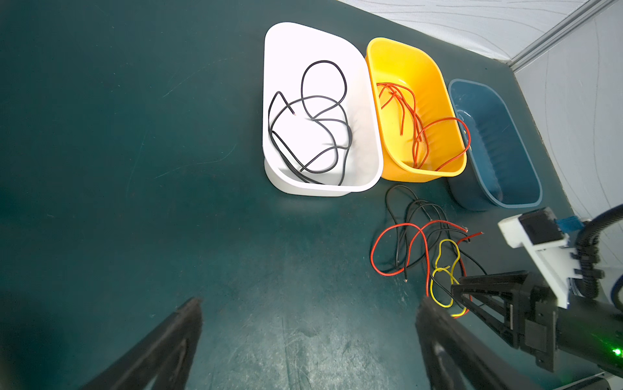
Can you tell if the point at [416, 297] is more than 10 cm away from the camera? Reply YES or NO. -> YES
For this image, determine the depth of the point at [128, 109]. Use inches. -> about 10.9 in
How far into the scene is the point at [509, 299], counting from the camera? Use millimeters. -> about 248 mm
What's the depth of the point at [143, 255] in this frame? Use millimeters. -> about 235 mm
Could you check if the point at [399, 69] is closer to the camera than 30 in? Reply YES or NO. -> YES
